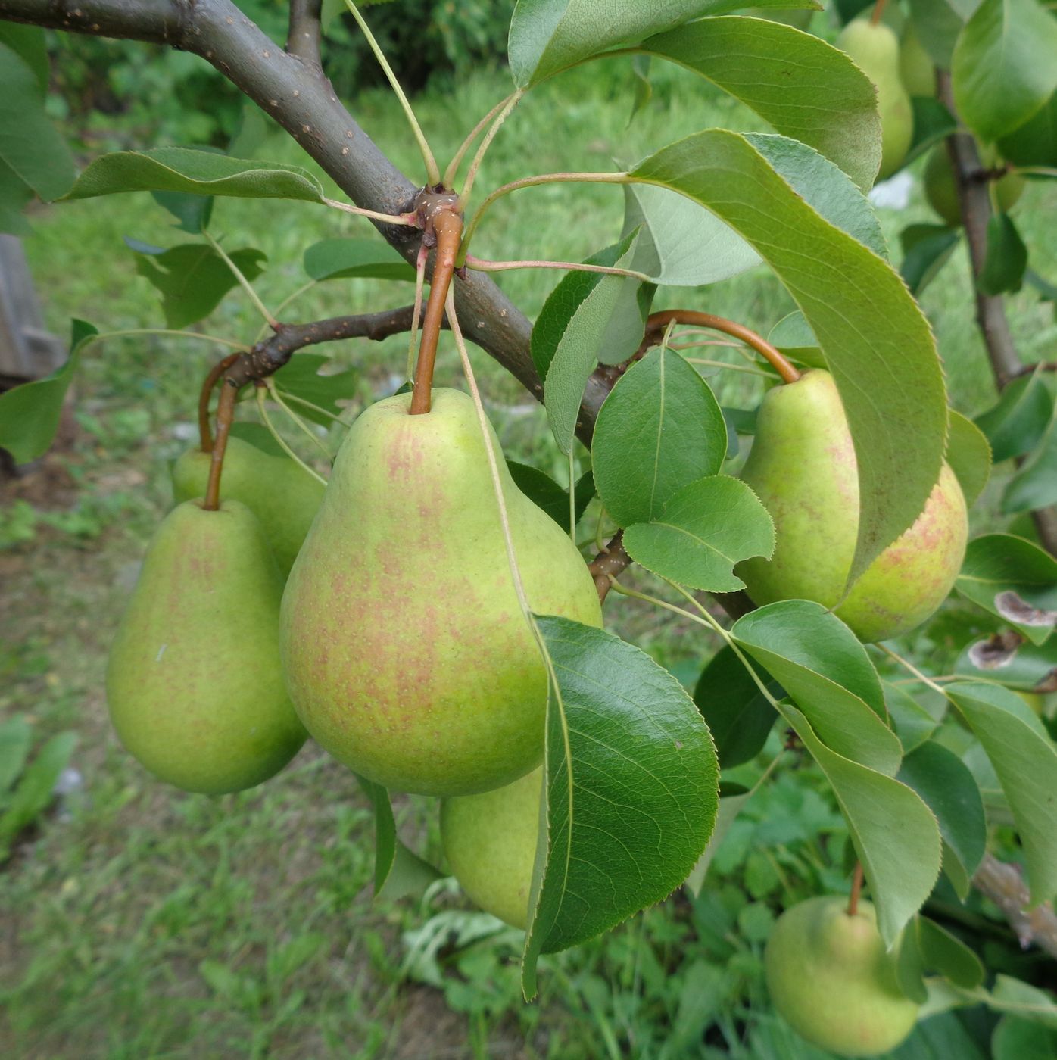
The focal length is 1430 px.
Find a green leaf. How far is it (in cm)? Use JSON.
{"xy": [841, 323], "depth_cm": 28.9}
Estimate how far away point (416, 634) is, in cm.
32.7
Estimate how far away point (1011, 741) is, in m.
0.411
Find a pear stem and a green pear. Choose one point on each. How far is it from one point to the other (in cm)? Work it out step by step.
Pear stem: pixel (436, 305), depth ≈ 32.5 cm
Green pear: pixel (426, 606), depth ≈ 33.0 cm
Difference in the image plane ≈ 6.8 cm
Depth difference = 33.0 - 32.5 = 0.5 cm
Total distance = √(difference in the image plane² + depth difference²) = √(6.8² + 0.5²) = 6.8 cm
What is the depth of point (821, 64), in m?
0.342
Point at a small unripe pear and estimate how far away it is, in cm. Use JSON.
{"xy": [830, 519], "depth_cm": 39.7}
